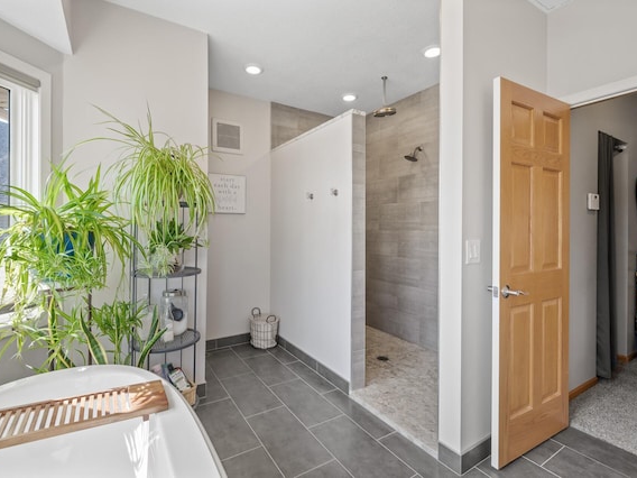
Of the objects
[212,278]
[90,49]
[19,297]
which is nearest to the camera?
[19,297]

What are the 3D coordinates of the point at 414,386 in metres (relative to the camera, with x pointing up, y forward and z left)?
(-1.14, 2.63, -0.74)

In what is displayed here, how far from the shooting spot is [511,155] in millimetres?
1792

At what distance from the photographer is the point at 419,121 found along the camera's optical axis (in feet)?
11.4

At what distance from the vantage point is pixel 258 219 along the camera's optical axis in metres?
3.72

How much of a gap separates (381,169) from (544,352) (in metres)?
2.50

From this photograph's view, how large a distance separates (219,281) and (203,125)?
165 centimetres

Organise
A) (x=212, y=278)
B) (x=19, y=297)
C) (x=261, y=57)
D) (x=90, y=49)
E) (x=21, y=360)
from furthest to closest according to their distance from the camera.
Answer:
(x=212, y=278) → (x=261, y=57) → (x=90, y=49) → (x=21, y=360) → (x=19, y=297)

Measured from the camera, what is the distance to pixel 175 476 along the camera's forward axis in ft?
2.12

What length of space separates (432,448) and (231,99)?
3453 mm

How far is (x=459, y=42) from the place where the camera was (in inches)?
69.1

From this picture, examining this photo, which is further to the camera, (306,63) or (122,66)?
(306,63)

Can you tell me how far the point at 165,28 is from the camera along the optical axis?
7.51 feet

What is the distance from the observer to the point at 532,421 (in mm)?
1920

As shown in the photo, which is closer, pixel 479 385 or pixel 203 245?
pixel 479 385

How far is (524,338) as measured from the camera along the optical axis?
189cm

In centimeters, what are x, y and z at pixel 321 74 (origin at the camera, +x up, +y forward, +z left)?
(151, 308, -2)

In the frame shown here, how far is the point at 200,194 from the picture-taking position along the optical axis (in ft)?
6.11

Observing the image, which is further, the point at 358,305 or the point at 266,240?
the point at 266,240

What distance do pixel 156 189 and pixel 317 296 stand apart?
1.67 meters

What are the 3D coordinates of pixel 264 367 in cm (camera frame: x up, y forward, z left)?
(-116, 301, 49)

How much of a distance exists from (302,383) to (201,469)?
7.16ft

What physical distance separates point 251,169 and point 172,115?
1.35m
